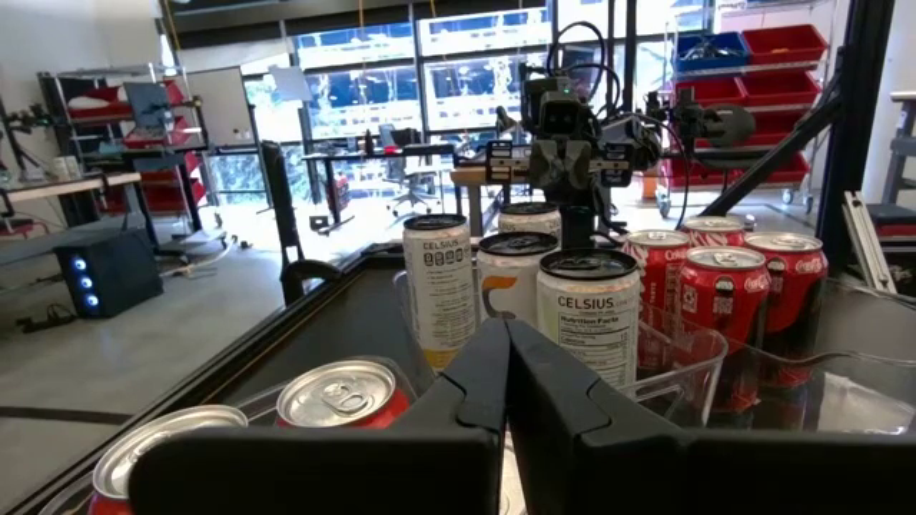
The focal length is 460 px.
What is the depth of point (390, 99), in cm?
427.4
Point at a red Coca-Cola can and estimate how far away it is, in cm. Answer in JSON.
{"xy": [713, 231], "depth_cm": 42.9}
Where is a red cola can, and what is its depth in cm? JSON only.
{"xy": [723, 279], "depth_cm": 35.4}
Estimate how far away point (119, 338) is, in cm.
266.0
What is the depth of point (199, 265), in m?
3.815
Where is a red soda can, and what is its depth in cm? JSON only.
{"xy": [345, 394], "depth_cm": 24.3}
